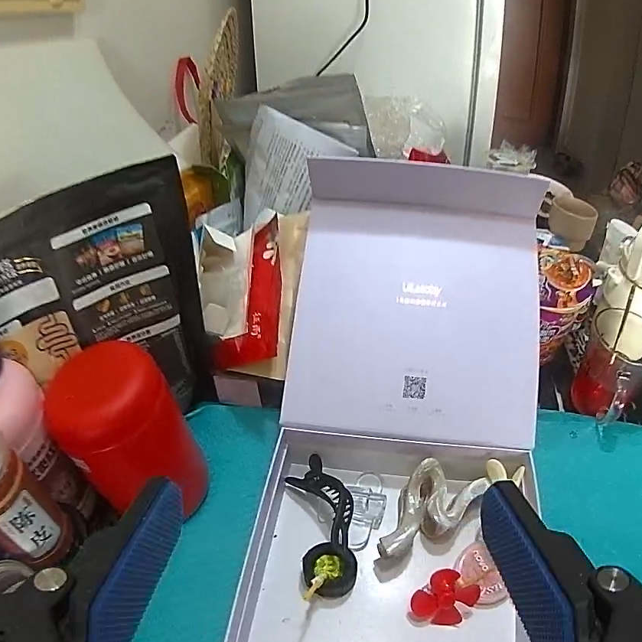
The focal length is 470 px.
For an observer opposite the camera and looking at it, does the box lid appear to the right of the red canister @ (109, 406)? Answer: no
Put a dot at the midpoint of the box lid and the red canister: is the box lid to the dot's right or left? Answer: right
